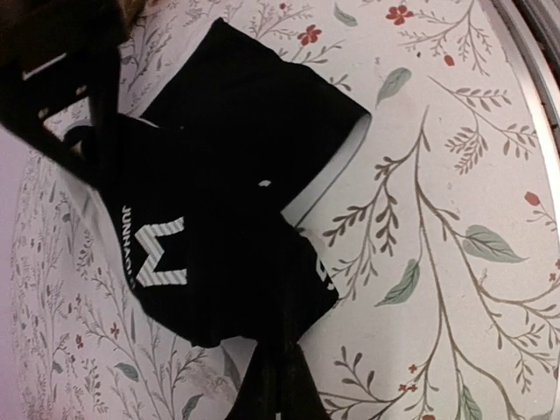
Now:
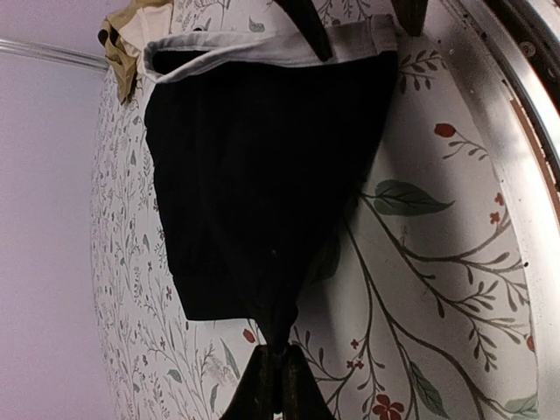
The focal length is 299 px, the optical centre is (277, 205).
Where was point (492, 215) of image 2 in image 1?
[551, 275]
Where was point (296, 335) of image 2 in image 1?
[342, 356]
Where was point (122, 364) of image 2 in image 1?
[39, 334]
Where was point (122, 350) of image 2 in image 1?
[44, 320]
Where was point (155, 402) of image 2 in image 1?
[85, 392]
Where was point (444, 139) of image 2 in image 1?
[530, 206]
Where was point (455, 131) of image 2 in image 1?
[539, 203]
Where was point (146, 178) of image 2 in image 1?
hidden
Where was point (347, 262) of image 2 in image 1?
[423, 291]
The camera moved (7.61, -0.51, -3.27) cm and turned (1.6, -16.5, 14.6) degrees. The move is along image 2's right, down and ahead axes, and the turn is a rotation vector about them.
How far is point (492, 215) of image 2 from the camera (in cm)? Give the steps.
Match in image 1: (551, 275)
Lens distortion: too large to triangulate
Estimated depth ~ 8.6 cm
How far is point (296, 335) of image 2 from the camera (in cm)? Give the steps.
Match in image 1: (342, 356)
Lens distortion: too large to triangulate
Estimated depth ~ 14.7 cm
